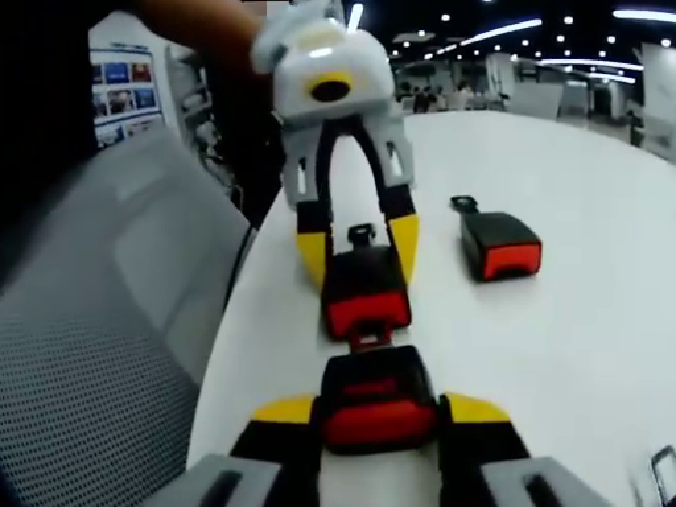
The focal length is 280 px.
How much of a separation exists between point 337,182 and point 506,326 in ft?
1.231

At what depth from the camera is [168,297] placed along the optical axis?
19.8 cm

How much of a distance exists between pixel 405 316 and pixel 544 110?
1.517 meters

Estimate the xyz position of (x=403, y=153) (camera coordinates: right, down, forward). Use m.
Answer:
(0.046, -0.073, 0.190)

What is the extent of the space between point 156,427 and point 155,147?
27.3cm

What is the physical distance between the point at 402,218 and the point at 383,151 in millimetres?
51

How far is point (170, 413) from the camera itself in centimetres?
14.1

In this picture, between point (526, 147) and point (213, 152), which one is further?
point (213, 152)

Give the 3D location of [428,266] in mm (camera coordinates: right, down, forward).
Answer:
(70, 9, 209)

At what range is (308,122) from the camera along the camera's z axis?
0.189m

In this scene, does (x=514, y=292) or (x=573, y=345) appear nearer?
(x=573, y=345)

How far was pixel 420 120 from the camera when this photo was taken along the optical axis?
44.47 inches

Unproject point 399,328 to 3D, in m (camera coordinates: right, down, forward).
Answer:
(0.036, 0.044, 0.159)

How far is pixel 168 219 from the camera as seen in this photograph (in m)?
0.234

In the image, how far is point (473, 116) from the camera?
111.2cm

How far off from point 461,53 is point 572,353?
646.3cm

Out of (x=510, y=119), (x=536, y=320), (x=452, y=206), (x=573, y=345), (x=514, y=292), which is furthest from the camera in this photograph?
(x=510, y=119)

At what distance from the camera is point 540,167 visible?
14.84 inches

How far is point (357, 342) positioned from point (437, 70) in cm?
637.6

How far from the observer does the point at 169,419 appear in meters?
0.138

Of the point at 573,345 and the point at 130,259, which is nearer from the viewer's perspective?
the point at 573,345

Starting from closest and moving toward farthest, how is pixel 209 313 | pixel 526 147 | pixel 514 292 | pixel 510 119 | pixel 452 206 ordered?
pixel 514 292
pixel 209 313
pixel 452 206
pixel 526 147
pixel 510 119

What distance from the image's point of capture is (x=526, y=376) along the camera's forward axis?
0.108 meters
